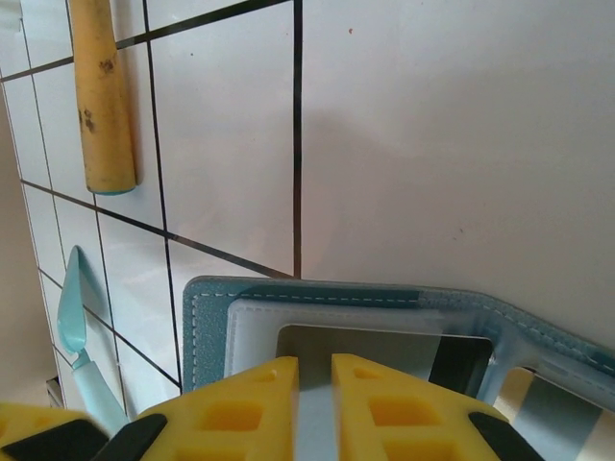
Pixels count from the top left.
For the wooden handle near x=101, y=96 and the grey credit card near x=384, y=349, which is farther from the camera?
The wooden handle

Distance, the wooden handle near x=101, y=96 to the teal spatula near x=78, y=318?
18.0 centimetres

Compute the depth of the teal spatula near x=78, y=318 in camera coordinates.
28.7 centimetres

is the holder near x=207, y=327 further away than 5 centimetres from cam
Yes

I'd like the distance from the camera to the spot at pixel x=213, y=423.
6.9 centimetres

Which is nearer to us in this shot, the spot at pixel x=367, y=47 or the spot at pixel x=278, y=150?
The spot at pixel x=367, y=47

